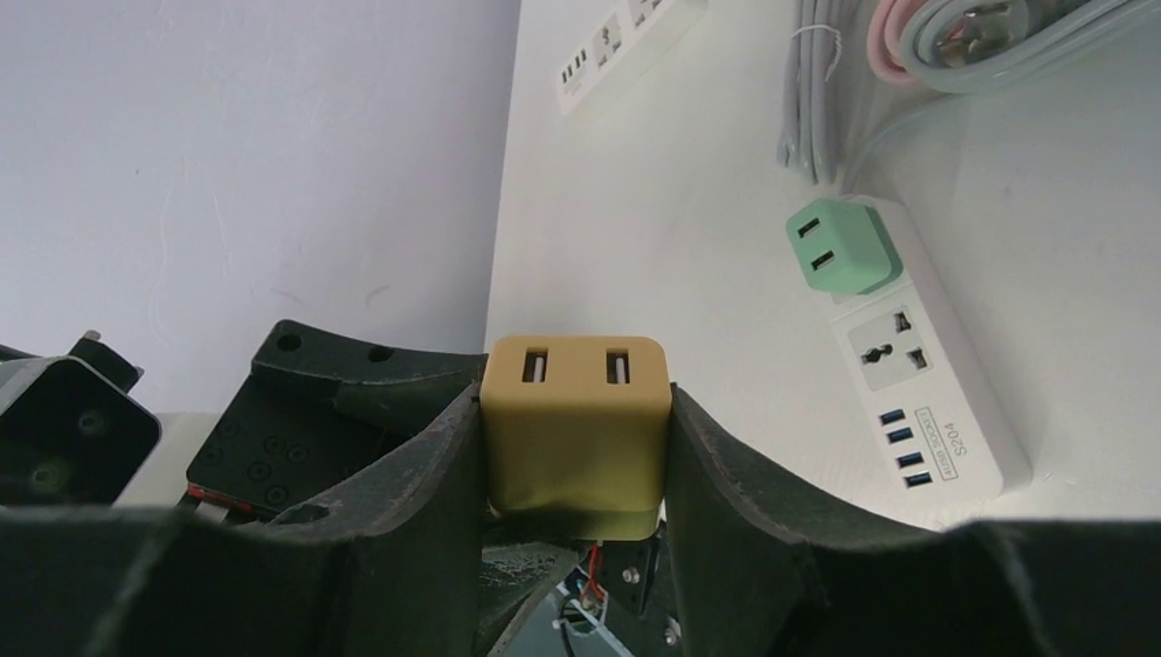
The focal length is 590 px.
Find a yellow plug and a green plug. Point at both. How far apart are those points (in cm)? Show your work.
Yellow plug: at (574, 390), depth ≈ 12.6 cm
Green plug: at (839, 240), depth ≈ 26.5 cm
Gap across the image ≈ 12.8 cm
Depth gap = 26.5 - 12.6 = 13.9 cm
Straight-line distance = √(gap across the image² + depth gap²) = √(12.8² + 13.9²) = 18.9 cm
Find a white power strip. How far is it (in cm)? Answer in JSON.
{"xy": [941, 430], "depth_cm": 27.1}
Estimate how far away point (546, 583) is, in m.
0.15
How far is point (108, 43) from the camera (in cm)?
52.3
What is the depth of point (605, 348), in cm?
13.8
